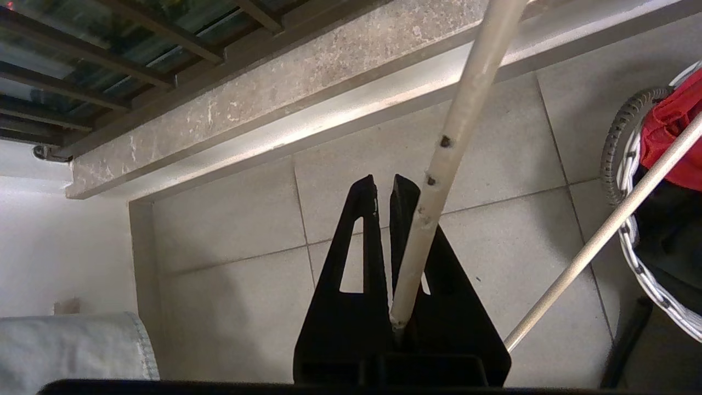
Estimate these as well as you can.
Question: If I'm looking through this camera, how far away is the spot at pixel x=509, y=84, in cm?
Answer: Its depth is about 73.6 cm.

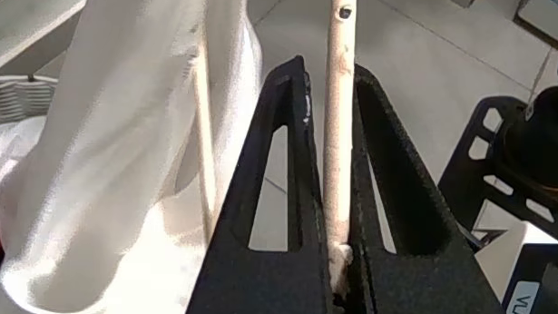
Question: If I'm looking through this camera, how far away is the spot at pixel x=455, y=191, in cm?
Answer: Its depth is about 59.4 cm.

